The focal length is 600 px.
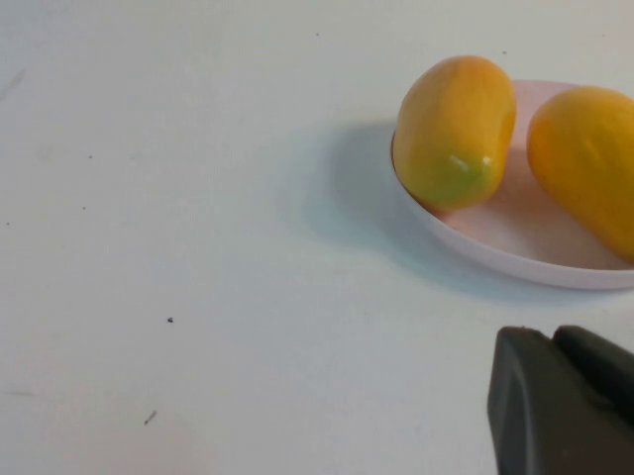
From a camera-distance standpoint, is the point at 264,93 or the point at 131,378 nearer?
the point at 131,378

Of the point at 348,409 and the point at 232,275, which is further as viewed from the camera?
the point at 232,275

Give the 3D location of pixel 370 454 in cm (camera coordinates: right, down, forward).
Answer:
(2.2, 8.0, 23.1)

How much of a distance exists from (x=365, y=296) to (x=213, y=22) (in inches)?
14.30

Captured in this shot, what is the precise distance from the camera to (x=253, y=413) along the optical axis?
246 millimetres

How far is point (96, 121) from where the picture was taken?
1.390 ft

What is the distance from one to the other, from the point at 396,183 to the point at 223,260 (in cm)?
10.2

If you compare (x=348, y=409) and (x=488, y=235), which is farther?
(x=488, y=235)

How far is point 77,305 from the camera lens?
29.3 centimetres

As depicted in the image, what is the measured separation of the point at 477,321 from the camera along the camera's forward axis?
0.28 m

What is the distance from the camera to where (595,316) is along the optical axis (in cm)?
27.7

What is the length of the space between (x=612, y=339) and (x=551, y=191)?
3.25 inches

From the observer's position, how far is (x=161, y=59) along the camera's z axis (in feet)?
1.62

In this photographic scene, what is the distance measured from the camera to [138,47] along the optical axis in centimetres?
51.4

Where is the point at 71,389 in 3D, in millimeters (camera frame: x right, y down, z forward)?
(-103, 62, 257)

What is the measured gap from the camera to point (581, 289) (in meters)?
0.29

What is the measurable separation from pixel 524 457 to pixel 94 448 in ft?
0.63

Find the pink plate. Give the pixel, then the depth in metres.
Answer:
(514, 246), 0.311 metres
